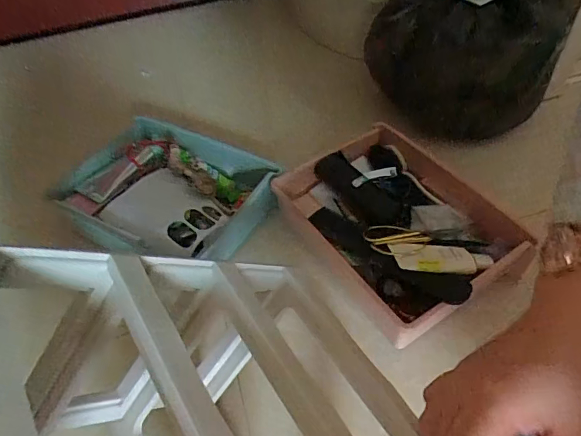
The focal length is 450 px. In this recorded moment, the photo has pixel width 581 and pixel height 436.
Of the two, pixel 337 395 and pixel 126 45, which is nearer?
pixel 337 395

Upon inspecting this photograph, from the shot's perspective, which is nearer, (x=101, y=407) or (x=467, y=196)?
(x=101, y=407)

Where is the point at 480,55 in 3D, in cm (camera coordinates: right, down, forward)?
(26.9, -23.0, 63.1)

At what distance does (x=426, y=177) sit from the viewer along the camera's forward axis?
57.3cm

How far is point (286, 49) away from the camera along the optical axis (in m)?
1.18

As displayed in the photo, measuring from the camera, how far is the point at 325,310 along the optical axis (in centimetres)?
34.9

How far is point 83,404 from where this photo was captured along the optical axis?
0.34 m

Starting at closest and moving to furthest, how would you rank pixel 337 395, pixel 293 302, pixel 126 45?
pixel 337 395 → pixel 293 302 → pixel 126 45

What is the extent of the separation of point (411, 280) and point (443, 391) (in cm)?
22.3

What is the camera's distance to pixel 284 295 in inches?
15.15

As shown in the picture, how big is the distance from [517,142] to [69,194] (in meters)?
0.65

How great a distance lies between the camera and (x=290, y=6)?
1.08 metres

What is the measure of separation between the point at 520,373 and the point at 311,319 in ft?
0.52

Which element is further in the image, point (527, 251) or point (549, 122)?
point (549, 122)

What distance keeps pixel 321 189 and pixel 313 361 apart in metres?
0.27

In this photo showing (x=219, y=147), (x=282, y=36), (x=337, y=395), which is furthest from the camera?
(x=282, y=36)

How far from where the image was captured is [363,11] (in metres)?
0.82

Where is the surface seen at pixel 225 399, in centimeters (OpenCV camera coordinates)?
(-6.3, 17.4, 42.7)

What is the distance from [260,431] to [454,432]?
0.779 ft

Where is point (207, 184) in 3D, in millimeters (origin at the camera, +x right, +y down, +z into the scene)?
(-110, -45, 589)

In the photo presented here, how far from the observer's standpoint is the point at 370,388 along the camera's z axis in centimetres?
32.2

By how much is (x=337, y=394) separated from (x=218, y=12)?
2.853 feet

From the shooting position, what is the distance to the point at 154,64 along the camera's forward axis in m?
1.04
